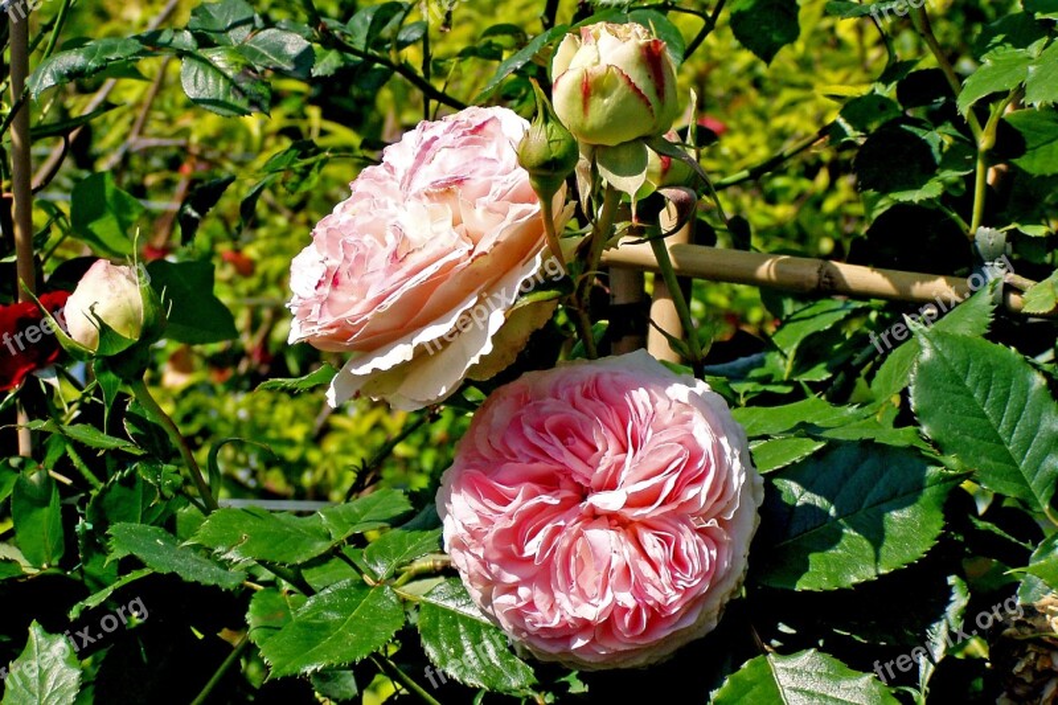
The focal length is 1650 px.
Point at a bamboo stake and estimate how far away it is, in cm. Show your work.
Location: (802, 275)
Edges: (603, 255), (1024, 303)
Span in the image = sqrt((1024 - 603)^2 + (303 - 255)^2) = 424 px
Actual span ≈ 15.6 cm
Distance from the camera = focal length * actual span / span in the image = 1650 * 15.6 / 424 = 60.7 cm
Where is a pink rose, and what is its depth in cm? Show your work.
Location: (602, 511)
Edges: (459, 569), (747, 450)
Span in the image = sqrt((747 - 459)^2 + (569 - 450)^2) = 312 px
Actual span ≈ 9.3 cm
Distance from the camera = focal length * actual span / span in the image = 1650 * 9.3 / 312 = 49.2 cm
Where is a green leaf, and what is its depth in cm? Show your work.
Location: (849, 517)
Edges: (754, 554), (952, 480)
Span in the image = sqrt((952 - 754)^2 + (554 - 480)^2) = 211 px
Actual span ≈ 6.6 cm
Distance from the camera = focal length * actual span / span in the image = 1650 * 6.6 / 211 = 51.6 cm
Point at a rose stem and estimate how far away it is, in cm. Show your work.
Location: (594, 265)
Edges: (589, 359), (609, 184)
Span in the image = sqrt((609 - 589)^2 + (359 - 184)^2) = 176 px
Actual span ≈ 5.3 cm
Distance from the camera = focal length * actual span / span in the image = 1650 * 5.3 / 176 = 49.7 cm
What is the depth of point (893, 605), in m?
0.508
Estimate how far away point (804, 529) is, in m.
0.517
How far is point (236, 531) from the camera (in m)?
0.537
